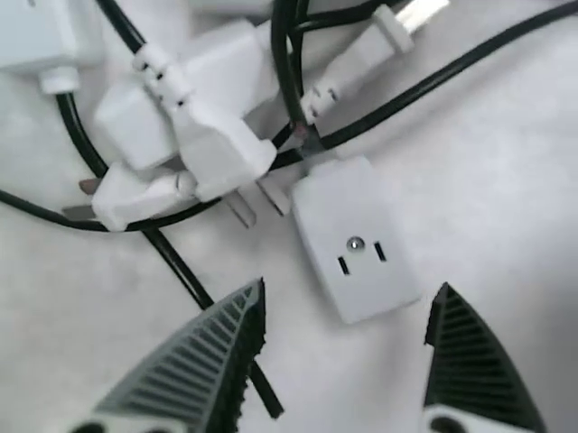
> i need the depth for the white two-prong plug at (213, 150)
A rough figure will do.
11 cm
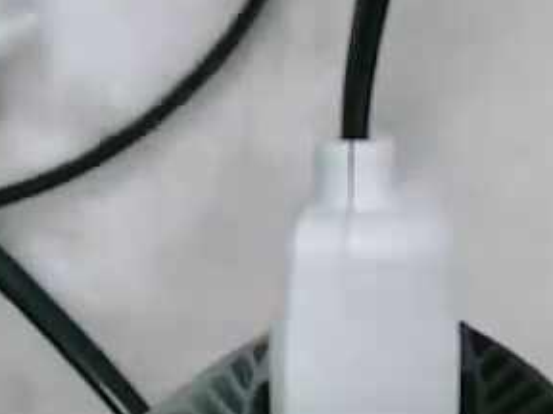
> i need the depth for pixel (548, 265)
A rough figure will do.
14 cm
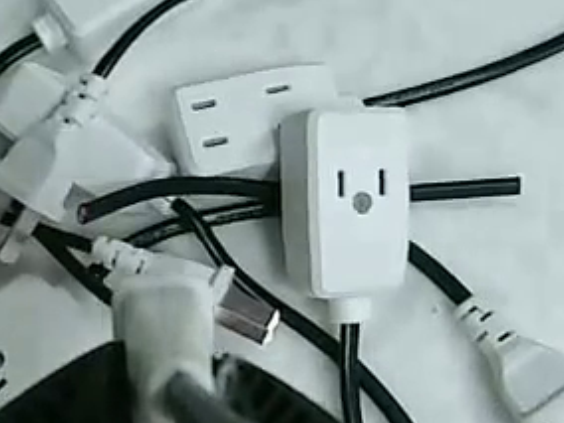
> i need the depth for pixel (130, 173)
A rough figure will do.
25 cm
